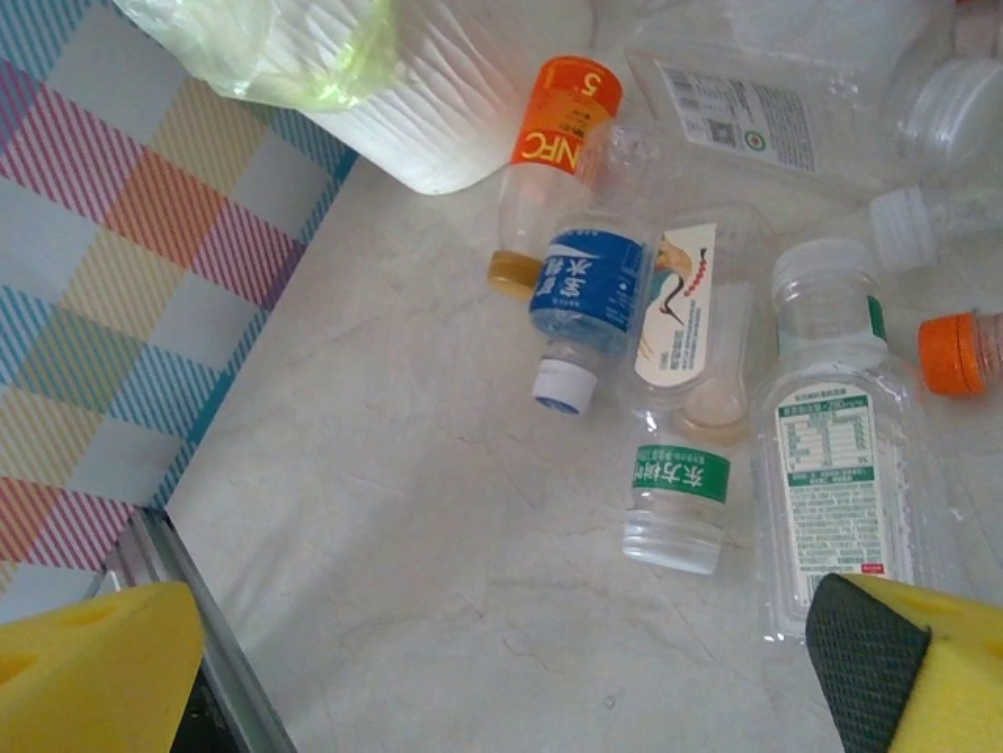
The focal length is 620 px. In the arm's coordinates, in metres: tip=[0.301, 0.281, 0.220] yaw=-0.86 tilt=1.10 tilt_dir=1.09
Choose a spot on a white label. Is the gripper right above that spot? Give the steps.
White label: at (677, 314)
Where the gripper would land: (816, 680)
Offset right in the picture ≈ -0.009 m
Offset up in the picture ≈ 0.143 m
Picture right, in the arm's axes = (cos(yaw), sin(yaw)) = (cos(-0.86), sin(-0.86)) = (0.652, -0.758)
Picture up, in the arm's axes = (-sin(yaw), cos(yaw)) = (0.758, 0.652)
Move = offset right × picture right + offset up × picture up = -0.009 × (0.652, -0.758) + 0.143 × (0.758, 0.652) = (0.103, 0.100) m
New position = tip + move = (0.301, 0.281) + (0.103, 0.100) = (0.404, 0.381) m
Distance to move = √(0.103² + 0.100²) = 0.144 m
Lined up (within 0.02 m)? 0.144 ≥ 0.02, so no
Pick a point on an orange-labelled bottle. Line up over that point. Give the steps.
Orange-labelled bottle: at (963, 344)
Where the gripper would land: (816, 680)
Offset right in the picture ≈ 0.083 m
Offset up in the picture ≈ 0.104 m
Picture right, in the arm's axes = (cos(yaw), sin(yaw)) = (cos(-0.86), sin(-0.86)) = (0.652, -0.758)
Picture up, in the arm's axes = (-sin(yaw), cos(yaw)) = (0.758, 0.652)
Move = offset right × picture right + offset up × picture up = 0.083 × (0.652, -0.758) + 0.104 × (0.758, 0.652) = (0.133, 0.005) m
New position = tip + move = (0.301, 0.281) + (0.133, 0.005) = (0.434, 0.286) m
Distance to move = √(0.133² + 0.005²) = 0.133 m
Already lined up (within 0.02 m)? 0.133 ≥ 0.02, so no
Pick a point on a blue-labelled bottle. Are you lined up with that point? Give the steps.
Blue-labelled bottle: at (583, 305)
Where the gripper would land: (816, 680)
Offset right in the picture ≈ -0.054 m
Offset up in the picture ≈ 0.168 m
Picture right, in the arm's axes = (cos(yaw), sin(yaw)) = (cos(-0.86), sin(-0.86)) = (0.652, -0.758)
Picture up, in the arm's axes = (-sin(yaw), cos(yaw)) = (0.758, 0.652)
Move = offset right × picture right + offset up × picture up = -0.054 × (0.652, -0.758) + 0.168 × (0.758, 0.652) = (0.092, 0.150) m
New position = tip + move = (0.301, 0.281) + (0.092, 0.150) = (0.393, 0.431) m
Distance to move = √(0.092² + 0.150²) = 0.176 m
Lined up (within 0.02 m)? 0.176 ≥ 0.02, so no
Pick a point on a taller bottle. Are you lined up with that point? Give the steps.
Taller bottle: at (575, 93)
Where the gripper would land: (816, 680)
Offset right in the picture ≈ -0.045 m
Offset up in the picture ≈ 0.325 m
Picture right, in the arm's axes = (cos(yaw), sin(yaw)) = (cos(-0.86), sin(-0.86)) = (0.652, -0.758)
Picture up, in the arm's axes = (-sin(yaw), cos(yaw)) = (0.758, 0.652)
Move = offset right × picture right + offset up × picture up = -0.045 × (0.652, -0.758) + 0.325 × (0.758, 0.652) = (0.217, 0.246) m
New position = tip + move = (0.301, 0.281) + (0.217, 0.246) = (0.518, 0.527) m
Distance to move = √(0.217² + 0.246²) = 0.328 m
Lined up (within 0.02 m)? 0.328 ≥ 0.02, so no
